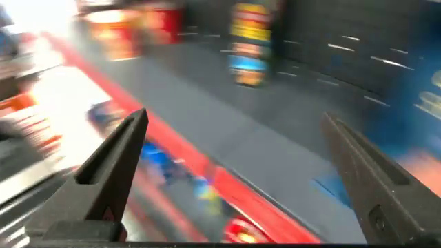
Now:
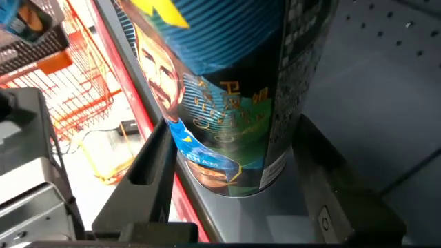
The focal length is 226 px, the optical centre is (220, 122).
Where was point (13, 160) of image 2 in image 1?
[19, 160]
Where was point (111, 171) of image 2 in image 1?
hidden
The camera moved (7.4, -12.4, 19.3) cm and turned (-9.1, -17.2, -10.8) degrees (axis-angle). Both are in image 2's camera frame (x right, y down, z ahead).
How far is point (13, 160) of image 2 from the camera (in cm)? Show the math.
Match in image 1: (19, 160)
Lens distortion: small
Corrected for the turn = (19, 160) rotated by (9.1, 17.2, 10.8) degrees = (118, 95)
Shift in x = 118 - 13 = 105 px
Pixels from centre = 118 - 220 = -102 px
Depth = (focal length * move right - pixels from centre * move ahead) / shift = (226 * 7.4 - (-102) * 19.3) / 105 = (1672.4 - (-1968.6)) / 105 = 3641 / 105 = 34.7 cm
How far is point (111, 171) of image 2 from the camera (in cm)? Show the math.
Match in image 1: hidden, so can't triangulate
Depth ≈ 122.9 cm
